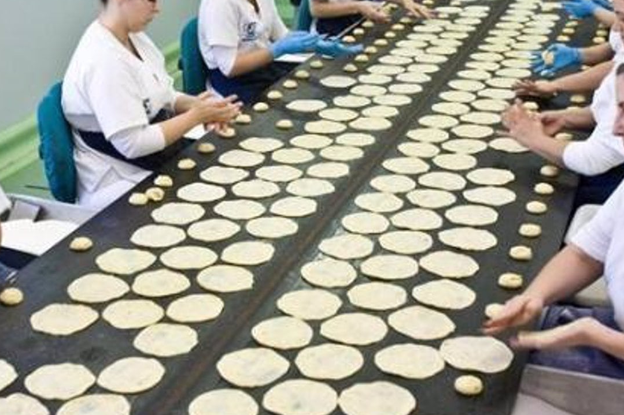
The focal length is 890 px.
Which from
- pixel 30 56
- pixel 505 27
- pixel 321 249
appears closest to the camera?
pixel 321 249

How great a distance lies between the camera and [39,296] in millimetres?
1887

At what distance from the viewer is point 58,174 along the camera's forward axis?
278 cm

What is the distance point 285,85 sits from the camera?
3322 mm

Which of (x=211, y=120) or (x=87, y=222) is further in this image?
(x=211, y=120)

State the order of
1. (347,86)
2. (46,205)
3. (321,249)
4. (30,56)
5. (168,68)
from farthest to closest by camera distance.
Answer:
(168,68)
(30,56)
(347,86)
(46,205)
(321,249)

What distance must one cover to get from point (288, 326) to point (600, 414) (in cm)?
63

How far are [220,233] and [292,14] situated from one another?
618 cm

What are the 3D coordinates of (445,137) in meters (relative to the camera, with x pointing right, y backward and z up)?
(0.42, -2.87, 0.23)

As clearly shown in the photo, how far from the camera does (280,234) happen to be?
2.20m

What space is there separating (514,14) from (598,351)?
2.81 metres

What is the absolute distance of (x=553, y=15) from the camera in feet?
14.2

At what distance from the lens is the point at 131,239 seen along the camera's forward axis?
2159mm

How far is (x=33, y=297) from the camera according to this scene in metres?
1.88

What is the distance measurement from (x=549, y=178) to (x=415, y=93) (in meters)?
0.84

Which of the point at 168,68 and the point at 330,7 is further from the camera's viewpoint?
the point at 168,68

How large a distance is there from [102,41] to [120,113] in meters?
0.24

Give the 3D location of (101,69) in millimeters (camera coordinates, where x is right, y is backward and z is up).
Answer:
(-633, -2620, 416)

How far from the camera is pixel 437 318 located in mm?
1866

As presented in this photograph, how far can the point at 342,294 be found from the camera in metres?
1.95

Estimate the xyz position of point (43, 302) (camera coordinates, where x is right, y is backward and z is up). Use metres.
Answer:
(-0.58, -1.87, -0.20)

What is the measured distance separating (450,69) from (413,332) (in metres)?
1.93

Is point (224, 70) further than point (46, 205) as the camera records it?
Yes
